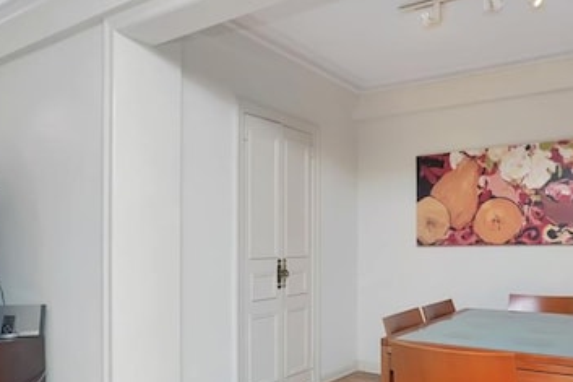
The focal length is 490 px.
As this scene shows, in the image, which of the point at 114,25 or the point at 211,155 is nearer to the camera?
the point at 114,25

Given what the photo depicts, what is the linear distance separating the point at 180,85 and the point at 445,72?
7.14 ft

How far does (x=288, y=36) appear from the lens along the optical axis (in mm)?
3576

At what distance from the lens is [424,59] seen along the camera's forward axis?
3798 millimetres

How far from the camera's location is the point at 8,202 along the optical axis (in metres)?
3.43

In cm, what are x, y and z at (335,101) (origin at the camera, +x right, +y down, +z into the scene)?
(46, -80, 447)

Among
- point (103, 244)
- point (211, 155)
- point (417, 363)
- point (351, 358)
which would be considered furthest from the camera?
point (351, 358)

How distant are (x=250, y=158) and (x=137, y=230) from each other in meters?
1.08

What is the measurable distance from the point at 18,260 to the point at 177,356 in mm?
1207

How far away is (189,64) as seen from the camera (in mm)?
3259

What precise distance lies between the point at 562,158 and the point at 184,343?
2981mm

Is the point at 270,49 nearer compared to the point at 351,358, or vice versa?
the point at 270,49

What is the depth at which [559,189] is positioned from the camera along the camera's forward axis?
3449 mm

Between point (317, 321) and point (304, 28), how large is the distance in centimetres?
230

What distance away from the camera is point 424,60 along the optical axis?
3.83 metres

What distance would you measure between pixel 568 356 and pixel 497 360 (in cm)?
41

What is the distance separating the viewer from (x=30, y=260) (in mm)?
3249

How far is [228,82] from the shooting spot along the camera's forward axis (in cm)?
349

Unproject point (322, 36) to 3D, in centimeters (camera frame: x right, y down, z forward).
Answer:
(27, -108, 354)

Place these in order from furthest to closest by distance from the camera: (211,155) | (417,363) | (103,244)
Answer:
(211,155) > (103,244) > (417,363)

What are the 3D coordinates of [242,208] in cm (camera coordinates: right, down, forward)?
(-29, 13, 352)

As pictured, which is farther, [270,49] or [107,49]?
[270,49]

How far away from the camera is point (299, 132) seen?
13.4 ft
